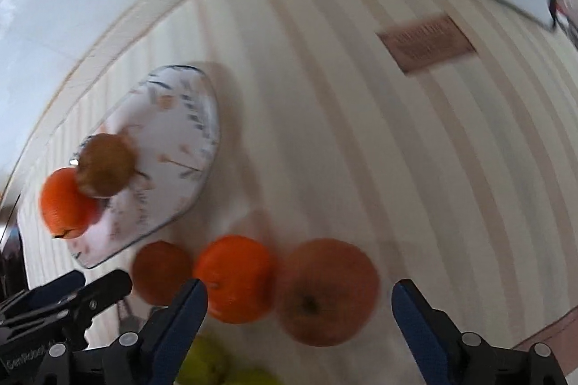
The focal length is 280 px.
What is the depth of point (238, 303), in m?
0.164
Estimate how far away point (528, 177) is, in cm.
15.1
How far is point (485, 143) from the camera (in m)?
0.164
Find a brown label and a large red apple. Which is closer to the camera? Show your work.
Brown label: at (418, 44), depth ≈ 18.1 cm
Large red apple: at (329, 283), depth ≈ 13.7 cm
Comparison: 13.7 < 18.1
Closer: large red apple
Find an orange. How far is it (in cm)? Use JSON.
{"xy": [237, 268], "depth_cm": 16.8}
